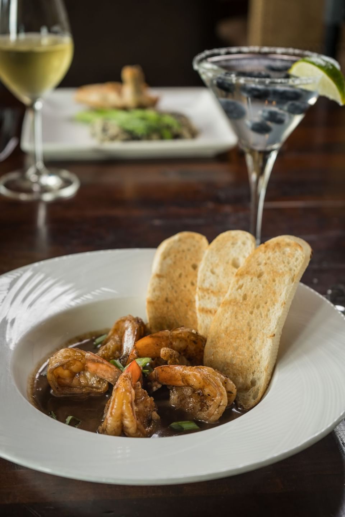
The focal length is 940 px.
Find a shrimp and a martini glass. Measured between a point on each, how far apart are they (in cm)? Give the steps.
Shrimp: at (197, 390), depth: about 60.4 cm
Martini glass: at (260, 105), depth: about 77.5 cm
Offset in the image plane: about 21.8 cm
Depth offset = 77.5 - 60.4 = 17.1 cm
Straight-line distance = sqrt(offset in the image plane^2 + depth offset^2) = sqrt(21.8^2 + 17.1^2) = 27.7 cm
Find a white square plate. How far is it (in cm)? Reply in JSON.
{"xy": [89, 148], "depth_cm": 109.2}
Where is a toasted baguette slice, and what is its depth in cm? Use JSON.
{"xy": [256, 316], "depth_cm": 65.2}
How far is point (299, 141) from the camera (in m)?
1.199
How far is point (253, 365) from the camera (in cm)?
63.7
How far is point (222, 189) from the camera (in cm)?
104.4
